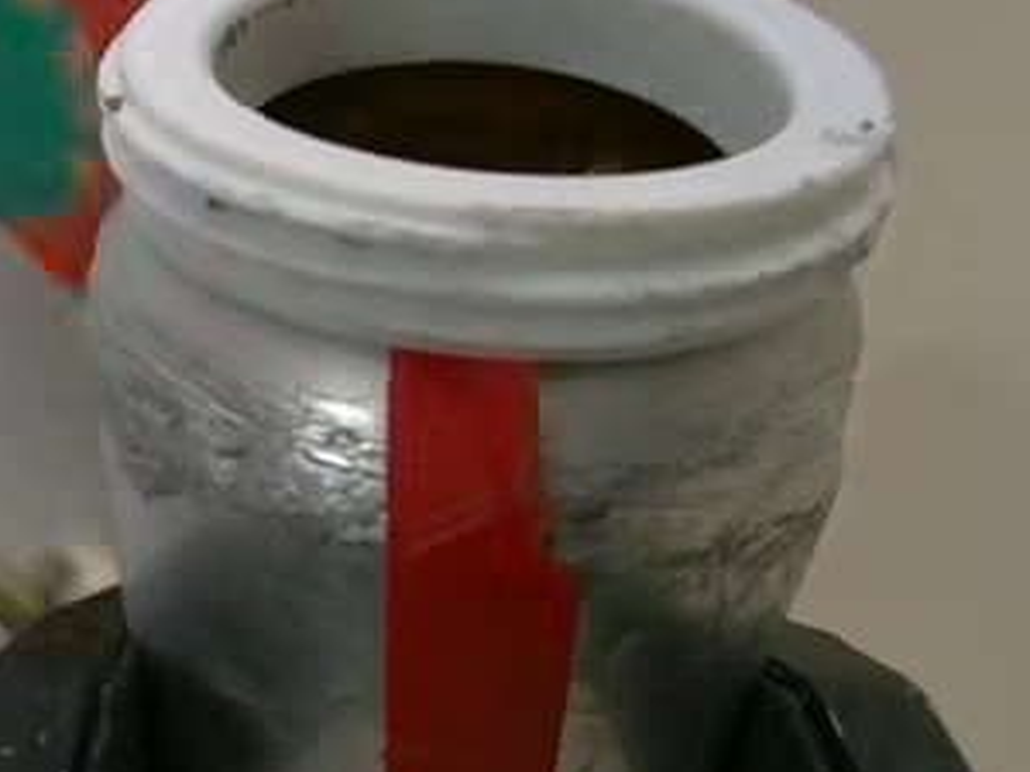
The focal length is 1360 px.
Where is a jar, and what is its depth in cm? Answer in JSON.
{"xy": [475, 440], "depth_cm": 6.3}
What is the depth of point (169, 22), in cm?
7.3
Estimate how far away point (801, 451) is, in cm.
6.9
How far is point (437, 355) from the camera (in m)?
0.063
